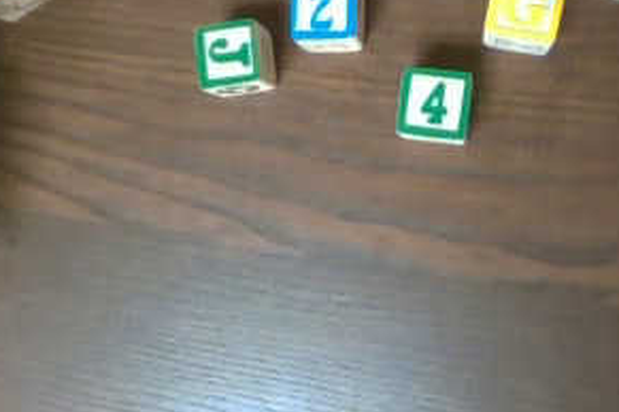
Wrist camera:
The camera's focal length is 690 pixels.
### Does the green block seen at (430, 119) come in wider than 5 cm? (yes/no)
No.

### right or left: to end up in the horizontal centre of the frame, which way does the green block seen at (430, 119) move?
Left.

